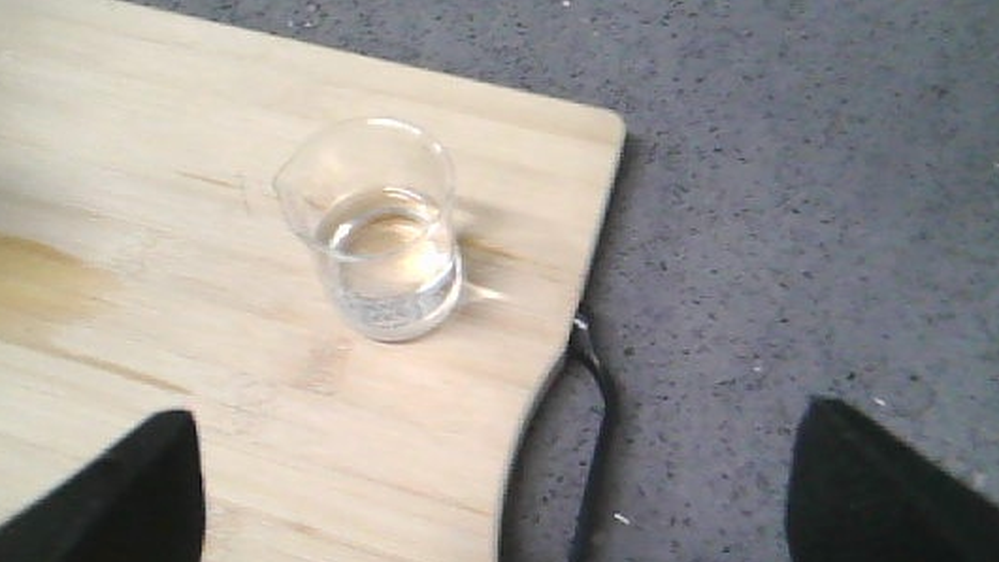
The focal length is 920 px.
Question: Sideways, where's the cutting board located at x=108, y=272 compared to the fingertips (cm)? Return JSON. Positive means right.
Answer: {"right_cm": -13.3}

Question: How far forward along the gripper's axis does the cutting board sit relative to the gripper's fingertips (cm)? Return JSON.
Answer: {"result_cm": 19.0}

